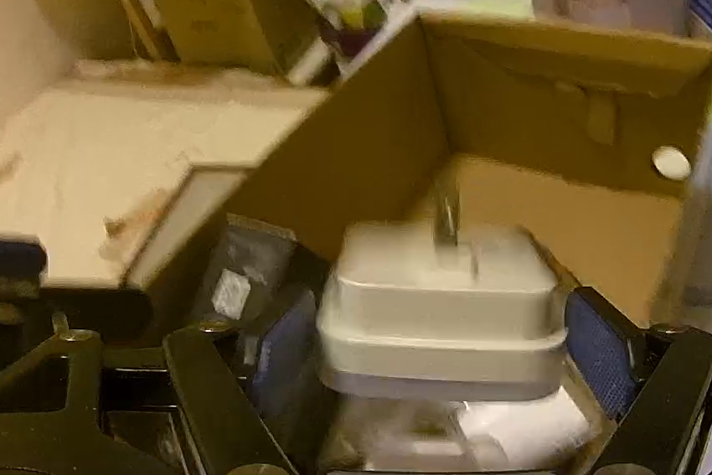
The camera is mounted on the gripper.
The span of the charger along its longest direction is 5 cm.
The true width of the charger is 3 cm.
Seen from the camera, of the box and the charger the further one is the box.
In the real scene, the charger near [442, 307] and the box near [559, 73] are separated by 30 cm, point to point.
